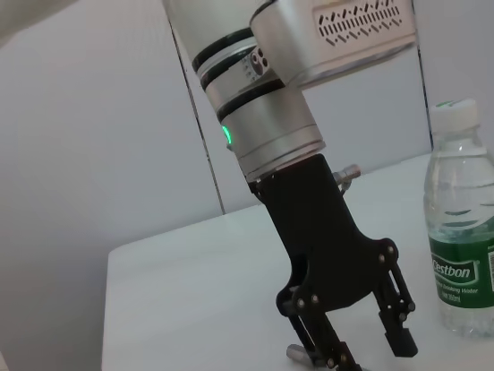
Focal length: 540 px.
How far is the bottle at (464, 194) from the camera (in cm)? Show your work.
Real span ≈ 17.6 cm
Edges: (454, 102), (481, 337)
Span in the image = √((481 - 454)² + (337 - 102)²) = 237 px
Depth = focal length × real span / span in the image = 540 × 17.6 / 237 = 40.1 cm
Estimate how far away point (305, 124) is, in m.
0.33
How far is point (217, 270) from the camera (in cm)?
67.4
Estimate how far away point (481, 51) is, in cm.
79.7
